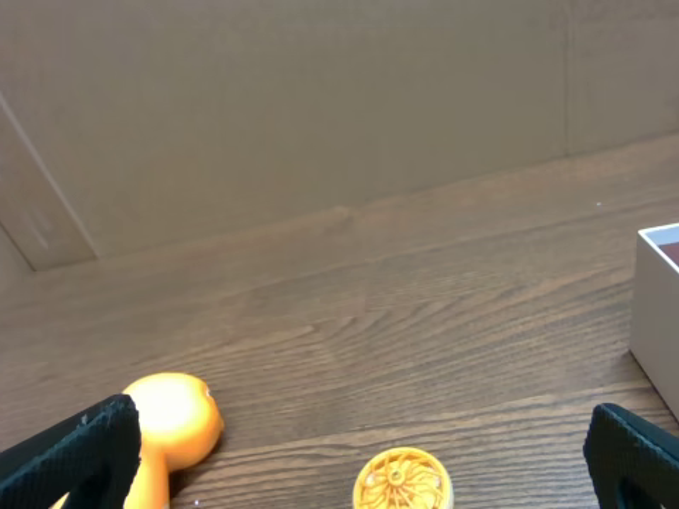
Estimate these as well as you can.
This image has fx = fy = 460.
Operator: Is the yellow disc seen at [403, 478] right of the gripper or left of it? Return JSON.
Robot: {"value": "right"}
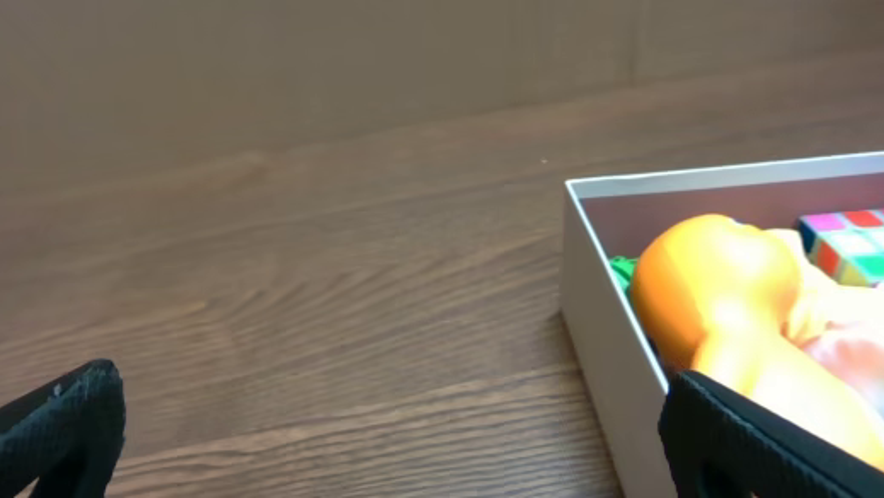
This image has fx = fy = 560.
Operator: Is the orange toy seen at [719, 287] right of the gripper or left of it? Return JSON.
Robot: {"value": "right"}
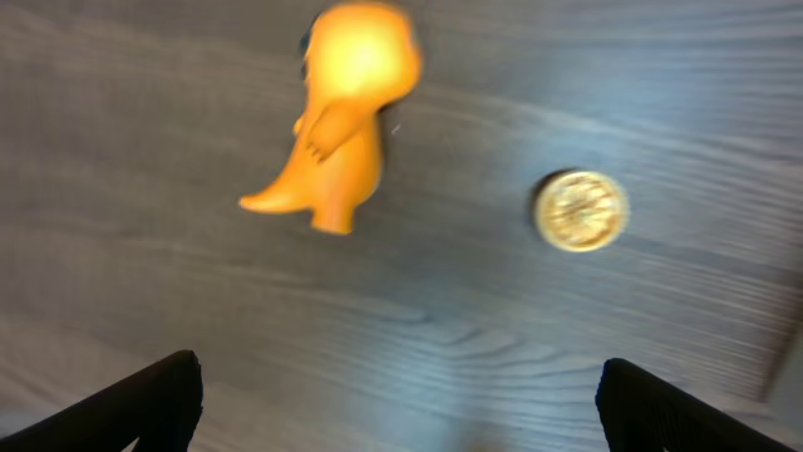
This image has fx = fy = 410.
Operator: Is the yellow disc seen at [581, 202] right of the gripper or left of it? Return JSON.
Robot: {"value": "right"}
